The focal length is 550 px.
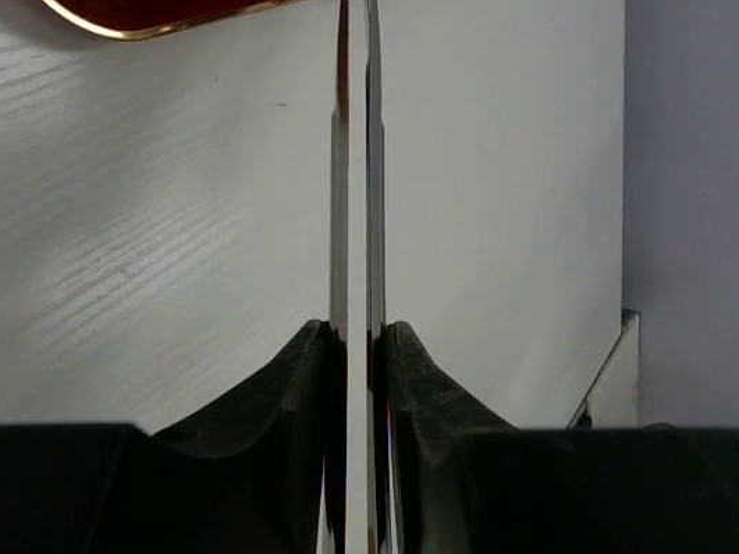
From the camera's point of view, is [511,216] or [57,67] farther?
[511,216]

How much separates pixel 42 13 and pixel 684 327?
782mm

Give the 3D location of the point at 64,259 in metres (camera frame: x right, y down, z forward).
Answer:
(-0.095, -0.005, 0.171)

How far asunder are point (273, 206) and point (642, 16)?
522 mm

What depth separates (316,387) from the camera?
0.322ft

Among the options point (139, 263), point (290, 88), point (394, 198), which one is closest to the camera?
point (139, 263)

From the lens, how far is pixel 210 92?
19.7 centimetres

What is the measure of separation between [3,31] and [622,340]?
72.7 centimetres

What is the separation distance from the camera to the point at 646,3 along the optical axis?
1.793 feet

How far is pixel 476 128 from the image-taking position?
1.125ft

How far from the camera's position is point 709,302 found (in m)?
0.683

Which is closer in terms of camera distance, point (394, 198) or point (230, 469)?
point (230, 469)

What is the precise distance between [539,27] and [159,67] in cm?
30.0

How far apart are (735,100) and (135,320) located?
0.617m

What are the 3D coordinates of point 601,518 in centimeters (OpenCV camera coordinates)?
(1.3, 1.4, 3.0)

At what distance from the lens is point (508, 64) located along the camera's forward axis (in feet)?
1.176

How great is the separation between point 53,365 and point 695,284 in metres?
0.723

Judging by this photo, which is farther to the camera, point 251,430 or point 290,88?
point 290,88

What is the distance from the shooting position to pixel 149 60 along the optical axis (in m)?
0.177

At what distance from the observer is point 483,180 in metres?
0.364

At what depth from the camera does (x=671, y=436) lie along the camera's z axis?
3.3 cm

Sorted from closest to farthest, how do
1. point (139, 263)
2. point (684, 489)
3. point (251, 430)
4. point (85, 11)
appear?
point (684, 489), point (251, 430), point (85, 11), point (139, 263)

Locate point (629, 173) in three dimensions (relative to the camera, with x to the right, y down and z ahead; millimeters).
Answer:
(318, -127, 653)
